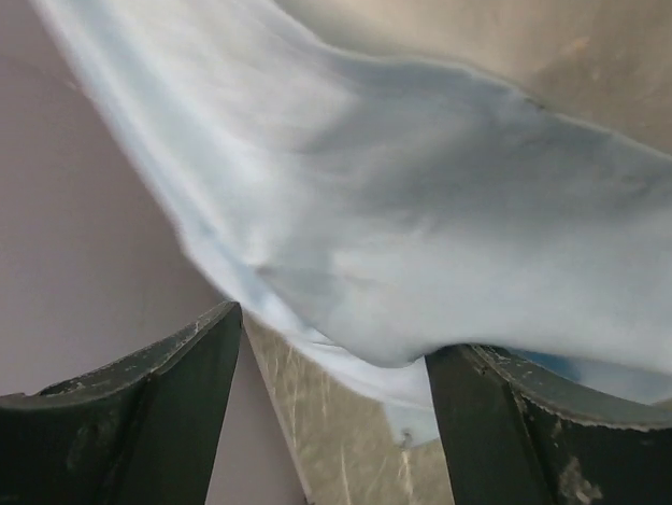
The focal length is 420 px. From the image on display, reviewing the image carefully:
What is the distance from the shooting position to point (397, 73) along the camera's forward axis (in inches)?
5.52

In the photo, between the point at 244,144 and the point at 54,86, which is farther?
the point at 54,86

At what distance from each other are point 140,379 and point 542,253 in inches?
4.69

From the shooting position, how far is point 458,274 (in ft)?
0.46

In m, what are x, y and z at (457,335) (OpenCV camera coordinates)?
(0.039, 0.026, 0.134)

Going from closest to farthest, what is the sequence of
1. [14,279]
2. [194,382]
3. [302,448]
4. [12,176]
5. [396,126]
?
[194,382]
[396,126]
[14,279]
[12,176]
[302,448]

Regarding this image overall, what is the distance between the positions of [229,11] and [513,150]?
0.11m

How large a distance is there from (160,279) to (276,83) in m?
0.46

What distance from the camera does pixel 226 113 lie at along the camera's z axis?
156 millimetres

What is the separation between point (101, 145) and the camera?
0.60m

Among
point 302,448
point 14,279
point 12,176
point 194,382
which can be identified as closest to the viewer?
point 194,382

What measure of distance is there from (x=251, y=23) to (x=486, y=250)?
11.8 centimetres

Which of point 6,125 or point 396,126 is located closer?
point 396,126

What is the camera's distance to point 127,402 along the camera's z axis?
0.269ft

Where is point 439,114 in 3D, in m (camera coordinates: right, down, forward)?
(0.033, -0.044, 0.136)

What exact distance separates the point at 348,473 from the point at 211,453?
423mm

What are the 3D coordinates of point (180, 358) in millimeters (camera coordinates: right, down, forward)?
(-40, 27, 106)

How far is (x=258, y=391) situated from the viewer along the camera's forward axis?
0.59 metres

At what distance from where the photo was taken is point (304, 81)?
5.96 inches

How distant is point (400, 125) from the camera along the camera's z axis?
13.8 centimetres

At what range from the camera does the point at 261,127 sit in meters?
0.15

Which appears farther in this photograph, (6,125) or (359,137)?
(6,125)

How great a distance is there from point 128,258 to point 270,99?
0.45 m
